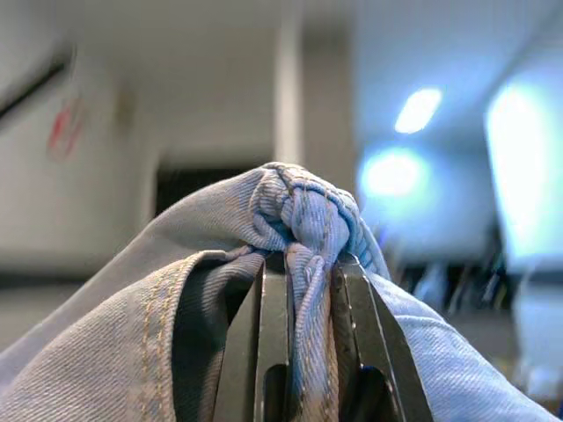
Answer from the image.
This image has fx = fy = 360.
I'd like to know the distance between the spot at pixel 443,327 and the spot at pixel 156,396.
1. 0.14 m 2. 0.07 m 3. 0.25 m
2
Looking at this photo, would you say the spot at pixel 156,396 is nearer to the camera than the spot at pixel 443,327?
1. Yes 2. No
1
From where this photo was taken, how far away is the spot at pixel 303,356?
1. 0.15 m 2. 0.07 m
2
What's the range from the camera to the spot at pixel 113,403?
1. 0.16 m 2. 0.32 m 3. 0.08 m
3
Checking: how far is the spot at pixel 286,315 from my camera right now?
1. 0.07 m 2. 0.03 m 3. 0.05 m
1
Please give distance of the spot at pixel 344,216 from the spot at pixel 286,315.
0.04 m.
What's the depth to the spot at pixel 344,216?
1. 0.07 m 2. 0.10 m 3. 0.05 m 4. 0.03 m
2
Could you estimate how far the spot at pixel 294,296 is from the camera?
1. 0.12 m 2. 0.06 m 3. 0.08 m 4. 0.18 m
3
